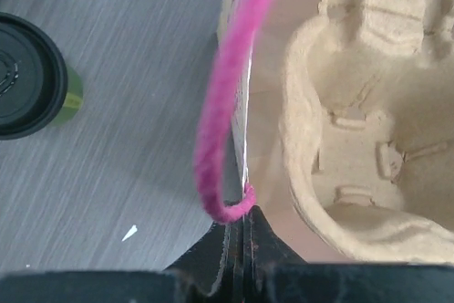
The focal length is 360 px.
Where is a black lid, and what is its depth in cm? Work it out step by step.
Position in the image: (10, 67)
Edge pixels: (11, 15), (11, 137)
Size in pixels = 137 - 15 = 122 px
True size ~ 8.5 cm
Depth = focal length * true size / size in pixels = 360 * 8.5 / 122 = 25.1 cm
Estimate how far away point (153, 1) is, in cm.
36.7
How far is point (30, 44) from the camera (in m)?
0.24
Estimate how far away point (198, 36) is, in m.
0.38
